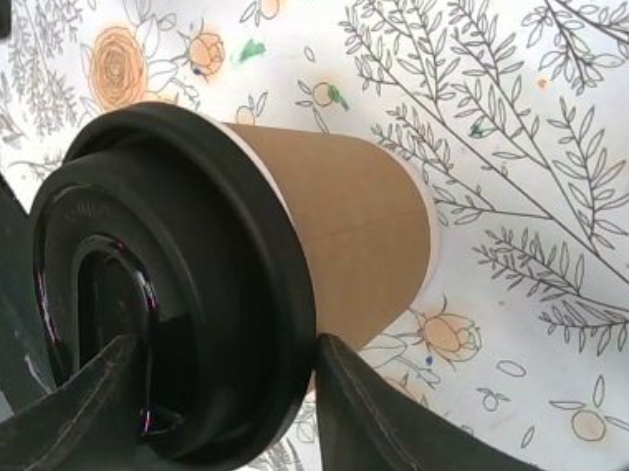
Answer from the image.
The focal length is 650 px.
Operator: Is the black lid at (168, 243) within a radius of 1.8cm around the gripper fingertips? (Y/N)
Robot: N
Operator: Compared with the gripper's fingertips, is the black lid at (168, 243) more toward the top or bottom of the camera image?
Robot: top
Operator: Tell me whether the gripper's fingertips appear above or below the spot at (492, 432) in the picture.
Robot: above
